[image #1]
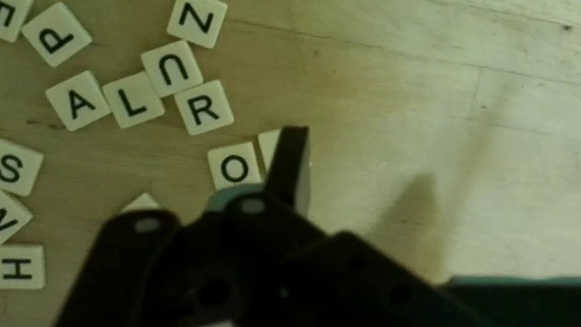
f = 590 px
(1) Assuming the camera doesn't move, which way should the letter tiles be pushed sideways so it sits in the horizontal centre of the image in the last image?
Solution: right
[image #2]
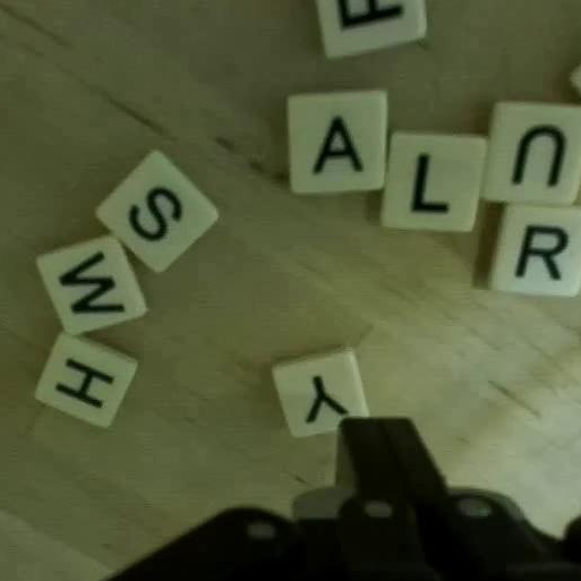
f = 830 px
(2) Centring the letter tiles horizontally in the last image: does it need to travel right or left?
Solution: left
